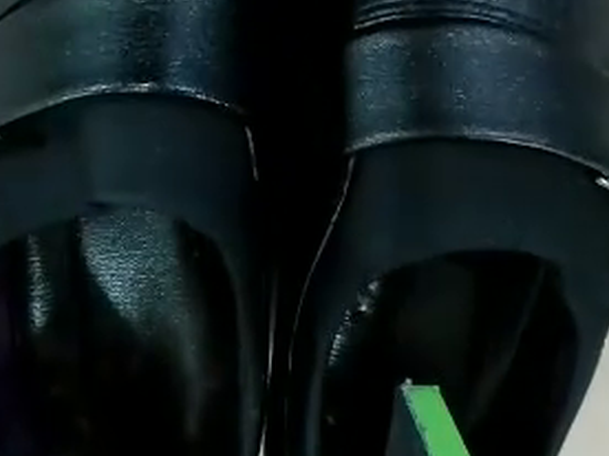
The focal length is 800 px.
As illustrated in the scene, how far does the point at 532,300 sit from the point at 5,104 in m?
0.096

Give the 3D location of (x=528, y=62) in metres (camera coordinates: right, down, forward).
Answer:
(0.038, -0.026, 0.128)

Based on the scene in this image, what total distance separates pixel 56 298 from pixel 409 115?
67 mm

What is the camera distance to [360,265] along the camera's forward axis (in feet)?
0.414

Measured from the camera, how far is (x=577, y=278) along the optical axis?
0.439 ft

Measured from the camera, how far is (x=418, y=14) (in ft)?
0.422

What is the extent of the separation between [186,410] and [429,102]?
2.67 inches

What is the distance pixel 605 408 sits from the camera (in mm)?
252

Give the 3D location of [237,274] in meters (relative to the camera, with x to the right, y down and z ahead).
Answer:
(-0.011, 0.007, 0.129)

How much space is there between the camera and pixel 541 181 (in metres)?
0.127

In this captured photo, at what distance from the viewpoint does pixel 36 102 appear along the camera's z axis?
0.121m

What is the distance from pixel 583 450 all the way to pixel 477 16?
184 mm

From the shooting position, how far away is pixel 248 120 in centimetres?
13.1

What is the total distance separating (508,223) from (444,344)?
0.026 meters

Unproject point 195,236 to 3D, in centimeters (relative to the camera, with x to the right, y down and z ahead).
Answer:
(-1.7, 0.1, 12.5)

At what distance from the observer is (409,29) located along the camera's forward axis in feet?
0.421

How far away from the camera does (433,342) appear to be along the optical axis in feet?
0.455

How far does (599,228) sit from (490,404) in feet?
0.125
